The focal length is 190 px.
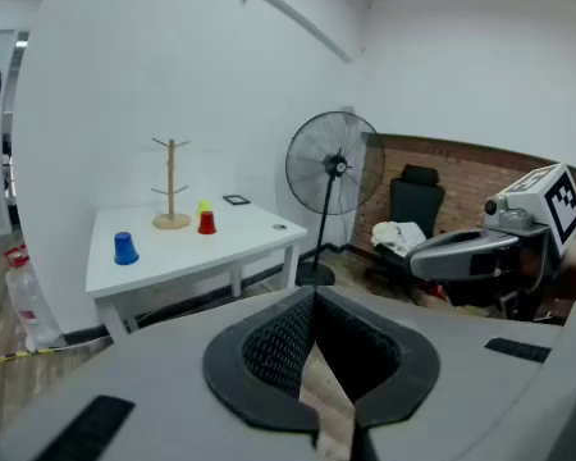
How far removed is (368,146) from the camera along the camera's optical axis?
5.224ft

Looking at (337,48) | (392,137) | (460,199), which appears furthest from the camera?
(392,137)

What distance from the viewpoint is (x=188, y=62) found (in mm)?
721

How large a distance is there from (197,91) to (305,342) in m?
1.185

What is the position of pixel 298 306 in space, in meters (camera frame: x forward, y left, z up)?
(0.098, -0.005, -0.039)

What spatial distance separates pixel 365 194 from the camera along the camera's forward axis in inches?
63.99

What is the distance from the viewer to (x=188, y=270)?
1.853ft

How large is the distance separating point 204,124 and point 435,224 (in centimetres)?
210.8

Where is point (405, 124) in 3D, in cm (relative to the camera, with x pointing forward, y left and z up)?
(142.9, -109.4, 96.2)

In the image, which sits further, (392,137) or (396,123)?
(392,137)

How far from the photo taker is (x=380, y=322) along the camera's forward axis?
0.071 meters

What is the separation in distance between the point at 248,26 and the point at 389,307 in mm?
1484

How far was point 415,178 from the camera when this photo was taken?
1481 mm

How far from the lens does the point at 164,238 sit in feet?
2.188

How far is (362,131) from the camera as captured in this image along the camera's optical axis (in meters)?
1.281

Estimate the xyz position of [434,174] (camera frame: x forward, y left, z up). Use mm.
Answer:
(1396, -1313, 458)

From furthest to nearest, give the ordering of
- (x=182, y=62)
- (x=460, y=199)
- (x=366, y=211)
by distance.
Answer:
(x=366, y=211) → (x=460, y=199) → (x=182, y=62)

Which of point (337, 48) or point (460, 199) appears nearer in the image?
point (337, 48)

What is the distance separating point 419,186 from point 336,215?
95.3cm

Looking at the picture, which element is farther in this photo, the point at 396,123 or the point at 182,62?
the point at 396,123

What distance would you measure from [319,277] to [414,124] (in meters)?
1.698

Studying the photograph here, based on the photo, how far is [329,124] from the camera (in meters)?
1.215

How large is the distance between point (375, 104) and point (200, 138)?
1678mm
